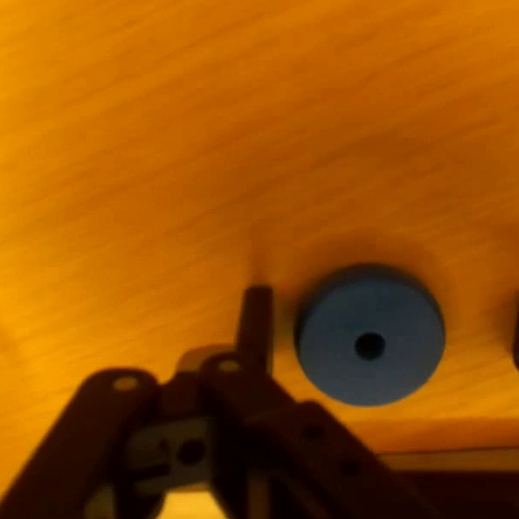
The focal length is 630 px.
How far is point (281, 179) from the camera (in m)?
0.155
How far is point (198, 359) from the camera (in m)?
0.162
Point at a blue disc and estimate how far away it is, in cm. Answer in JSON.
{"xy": [369, 328], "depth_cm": 16.1}
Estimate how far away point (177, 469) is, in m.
0.115
